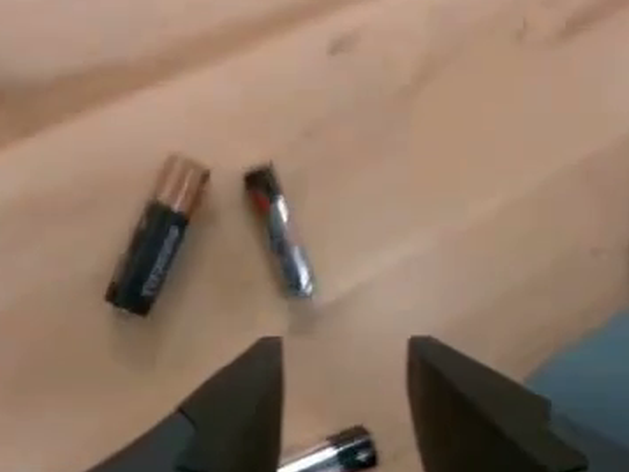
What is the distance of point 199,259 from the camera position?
18.5cm

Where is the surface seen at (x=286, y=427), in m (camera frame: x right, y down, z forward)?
(-0.009, 0.063, 0.185)

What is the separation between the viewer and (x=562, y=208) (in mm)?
225

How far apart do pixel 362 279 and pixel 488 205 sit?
0.058 meters

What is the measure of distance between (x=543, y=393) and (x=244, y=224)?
0.108 metres

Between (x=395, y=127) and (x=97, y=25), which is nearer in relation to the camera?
(x=97, y=25)

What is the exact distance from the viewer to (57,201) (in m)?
0.175

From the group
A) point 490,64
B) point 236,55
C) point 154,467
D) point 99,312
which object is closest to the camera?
point 154,467

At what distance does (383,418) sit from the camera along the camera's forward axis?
195 mm

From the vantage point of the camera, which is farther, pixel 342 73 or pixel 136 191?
pixel 342 73

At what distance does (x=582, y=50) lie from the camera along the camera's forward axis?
0.774ft

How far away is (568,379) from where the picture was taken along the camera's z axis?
0.170 meters

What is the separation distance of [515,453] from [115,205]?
5.78 inches

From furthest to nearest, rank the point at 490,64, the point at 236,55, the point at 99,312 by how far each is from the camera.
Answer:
the point at 490,64 → the point at 236,55 → the point at 99,312

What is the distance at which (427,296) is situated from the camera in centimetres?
20.5

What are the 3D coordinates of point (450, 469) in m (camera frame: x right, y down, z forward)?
(0.020, 0.035, 0.085)

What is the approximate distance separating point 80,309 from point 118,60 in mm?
80

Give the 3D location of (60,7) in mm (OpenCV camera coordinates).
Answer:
(-81, -72, 182)

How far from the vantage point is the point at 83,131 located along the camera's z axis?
180 millimetres

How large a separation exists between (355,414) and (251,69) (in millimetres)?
123

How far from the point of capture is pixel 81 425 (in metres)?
0.169

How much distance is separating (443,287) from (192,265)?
8.9 cm

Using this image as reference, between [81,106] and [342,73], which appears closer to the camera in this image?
[81,106]
